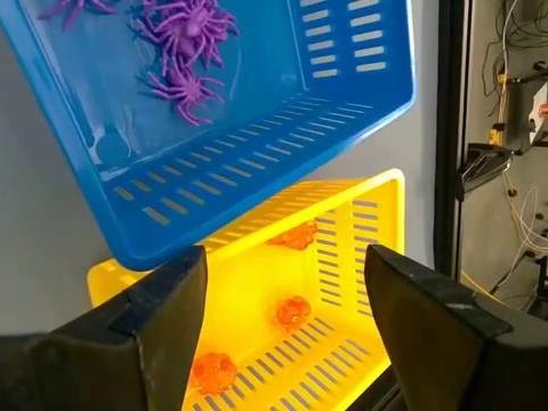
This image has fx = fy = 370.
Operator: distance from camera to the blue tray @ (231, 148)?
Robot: 0.154m
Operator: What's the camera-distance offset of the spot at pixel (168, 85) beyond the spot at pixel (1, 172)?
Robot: 0.032m
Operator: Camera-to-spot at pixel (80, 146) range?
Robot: 0.080m
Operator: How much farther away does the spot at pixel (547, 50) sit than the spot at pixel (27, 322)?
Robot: 2.858m
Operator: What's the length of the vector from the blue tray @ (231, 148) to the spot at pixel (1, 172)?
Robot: 0.083m
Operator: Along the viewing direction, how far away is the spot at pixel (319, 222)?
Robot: 0.220m
